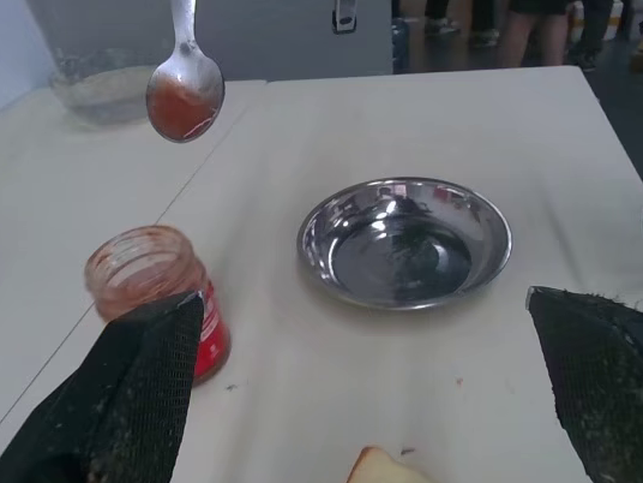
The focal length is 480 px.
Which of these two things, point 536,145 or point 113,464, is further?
point 536,145

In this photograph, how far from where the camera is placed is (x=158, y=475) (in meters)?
0.071

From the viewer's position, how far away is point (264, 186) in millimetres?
443

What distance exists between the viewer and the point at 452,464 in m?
0.215

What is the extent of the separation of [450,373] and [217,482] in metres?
0.133

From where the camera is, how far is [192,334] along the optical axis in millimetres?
95

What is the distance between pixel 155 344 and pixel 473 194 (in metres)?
0.293

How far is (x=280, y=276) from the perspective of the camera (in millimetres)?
339

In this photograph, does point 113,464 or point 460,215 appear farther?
point 460,215

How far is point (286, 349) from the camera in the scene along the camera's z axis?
285 millimetres

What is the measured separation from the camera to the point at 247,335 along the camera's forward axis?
297 millimetres

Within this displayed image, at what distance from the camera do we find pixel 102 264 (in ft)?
0.776

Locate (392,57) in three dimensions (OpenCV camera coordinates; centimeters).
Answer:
(10.7, -27.8, 72.4)

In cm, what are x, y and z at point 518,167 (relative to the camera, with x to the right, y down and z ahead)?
(17.3, -6.4, 41.4)

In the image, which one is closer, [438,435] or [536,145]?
[438,435]

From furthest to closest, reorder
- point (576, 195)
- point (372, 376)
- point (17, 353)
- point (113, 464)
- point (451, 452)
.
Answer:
1. point (576, 195)
2. point (17, 353)
3. point (372, 376)
4. point (451, 452)
5. point (113, 464)

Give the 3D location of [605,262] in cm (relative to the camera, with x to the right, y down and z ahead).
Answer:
(18.8, 1.4, 30.8)

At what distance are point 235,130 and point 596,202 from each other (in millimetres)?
381

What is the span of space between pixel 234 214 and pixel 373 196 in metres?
0.128

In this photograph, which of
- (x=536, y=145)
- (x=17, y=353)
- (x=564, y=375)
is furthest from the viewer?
(x=536, y=145)

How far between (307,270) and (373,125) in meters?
0.263

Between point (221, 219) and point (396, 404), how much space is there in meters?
0.231

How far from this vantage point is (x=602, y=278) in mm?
297
